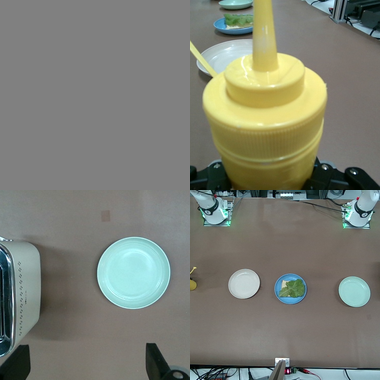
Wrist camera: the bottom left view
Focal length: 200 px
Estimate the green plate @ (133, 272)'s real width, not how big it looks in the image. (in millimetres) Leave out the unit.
203
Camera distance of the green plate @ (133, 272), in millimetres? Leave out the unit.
553
